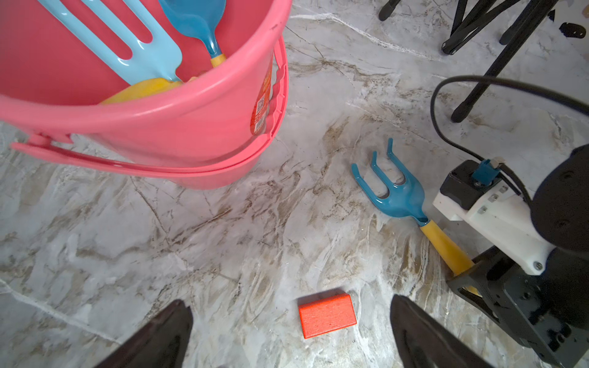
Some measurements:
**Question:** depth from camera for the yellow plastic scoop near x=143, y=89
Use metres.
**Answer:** About 0.162 metres

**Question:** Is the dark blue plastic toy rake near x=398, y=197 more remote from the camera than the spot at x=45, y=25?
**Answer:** Yes

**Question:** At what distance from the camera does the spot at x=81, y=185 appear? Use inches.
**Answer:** About 10.2 inches

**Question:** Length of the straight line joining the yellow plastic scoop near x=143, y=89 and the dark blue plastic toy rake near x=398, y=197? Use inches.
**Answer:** About 11.6 inches

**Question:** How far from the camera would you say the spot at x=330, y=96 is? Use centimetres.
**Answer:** About 31.8 centimetres

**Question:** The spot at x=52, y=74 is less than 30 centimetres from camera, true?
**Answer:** Yes

